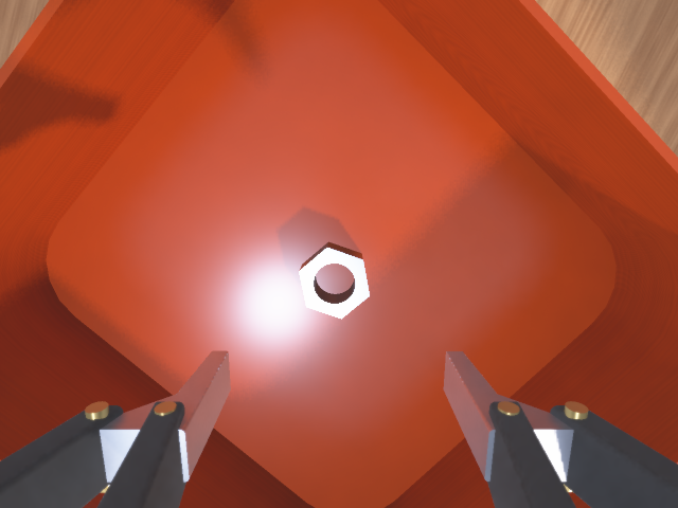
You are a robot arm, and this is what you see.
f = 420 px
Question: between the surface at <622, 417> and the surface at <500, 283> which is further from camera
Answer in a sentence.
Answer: Seen from the camera, of the surface at <622, 417> and the surface at <500, 283> the further one is the surface at <500, 283>.

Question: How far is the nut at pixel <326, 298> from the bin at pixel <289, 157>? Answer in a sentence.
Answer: A string stretched from the nut at pixel <326, 298> to the bin at pixel <289, 157> would measure 74 mm.

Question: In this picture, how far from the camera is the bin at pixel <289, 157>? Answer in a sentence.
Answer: The image puts the bin at pixel <289, 157> at a depth of 212 mm.

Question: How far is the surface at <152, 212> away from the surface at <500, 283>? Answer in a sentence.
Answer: Measured in 3D, the distance from the surface at <152, 212> to the surface at <500, 283> is 187 mm.

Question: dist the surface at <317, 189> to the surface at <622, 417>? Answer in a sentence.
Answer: Measured in 3D, the distance from the surface at <317, 189> to the surface at <622, 417> is 168 mm.

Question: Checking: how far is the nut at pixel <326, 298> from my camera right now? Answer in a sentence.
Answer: Along the camera's viewing axis, the nut at pixel <326, 298> is 214 mm out.

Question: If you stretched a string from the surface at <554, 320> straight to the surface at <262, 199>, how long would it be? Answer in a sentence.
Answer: The distance from the surface at <554, 320> to the surface at <262, 199> is 169 mm.

